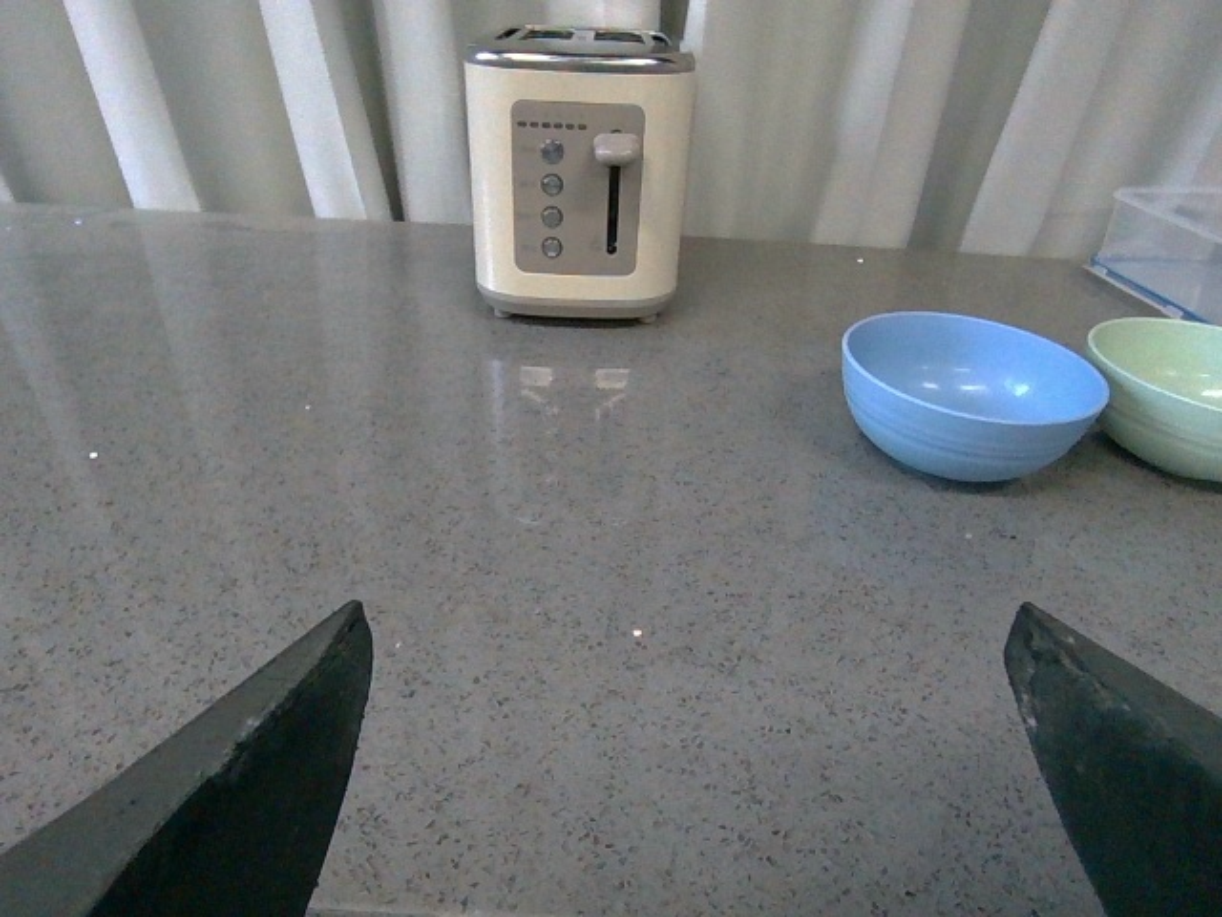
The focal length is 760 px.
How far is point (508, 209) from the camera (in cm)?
50.9
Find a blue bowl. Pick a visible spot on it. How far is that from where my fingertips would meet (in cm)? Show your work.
Where the fingertips would meet: pixel (677, 630), depth ≈ 10.2 cm
Blue bowl: pixel (972, 392), depth ≈ 46.1 cm
Forward = object depth − fingertip depth = 46.1 − 10.2 = 35.9 cm
Right of the fingertips ≈ 21.1 cm
Down from the fingertips ≈ -6.8 cm
Distance = √(forward² + right² + down²) = √(35.9² + 21.1² + (-6.8)²) = 42.2 cm
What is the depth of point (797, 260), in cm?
73.0
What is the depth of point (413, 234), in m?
0.74
